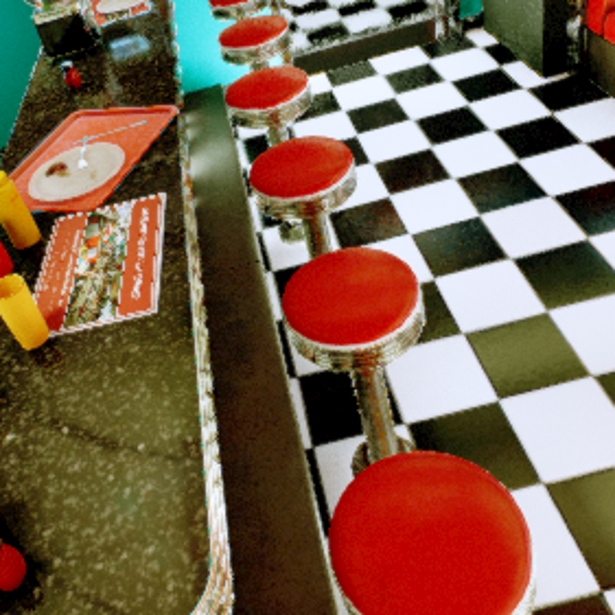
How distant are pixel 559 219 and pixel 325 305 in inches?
68.8

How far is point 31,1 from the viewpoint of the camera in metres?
2.53

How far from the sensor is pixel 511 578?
1339mm

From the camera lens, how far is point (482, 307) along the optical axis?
2927 mm

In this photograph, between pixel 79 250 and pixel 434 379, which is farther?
pixel 434 379

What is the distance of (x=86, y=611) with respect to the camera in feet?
3.49

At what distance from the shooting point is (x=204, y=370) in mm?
1407

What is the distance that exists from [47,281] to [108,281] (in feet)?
0.56

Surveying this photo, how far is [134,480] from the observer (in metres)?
1.21

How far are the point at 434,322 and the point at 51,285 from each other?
5.56 feet

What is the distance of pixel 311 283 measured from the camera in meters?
1.95

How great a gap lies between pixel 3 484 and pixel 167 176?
3.13 ft

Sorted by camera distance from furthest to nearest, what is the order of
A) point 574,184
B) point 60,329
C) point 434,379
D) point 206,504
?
point 574,184, point 434,379, point 60,329, point 206,504

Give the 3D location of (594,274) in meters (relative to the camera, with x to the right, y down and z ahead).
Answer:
(1.13, -0.16, 2.94)

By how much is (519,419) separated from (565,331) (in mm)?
441

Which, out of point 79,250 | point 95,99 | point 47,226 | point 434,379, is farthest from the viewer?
point 434,379

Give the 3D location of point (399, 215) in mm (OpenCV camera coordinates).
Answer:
(435, -467, 3445)

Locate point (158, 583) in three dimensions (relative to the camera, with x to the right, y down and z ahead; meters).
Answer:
(-0.22, 0.39, 1.08)

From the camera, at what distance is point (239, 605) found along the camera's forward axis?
2.10 meters

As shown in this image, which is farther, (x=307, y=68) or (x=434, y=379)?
(x=307, y=68)

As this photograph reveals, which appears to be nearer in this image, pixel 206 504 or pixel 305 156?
pixel 206 504

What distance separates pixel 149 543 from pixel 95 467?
0.19 meters

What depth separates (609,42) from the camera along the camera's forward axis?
144 inches
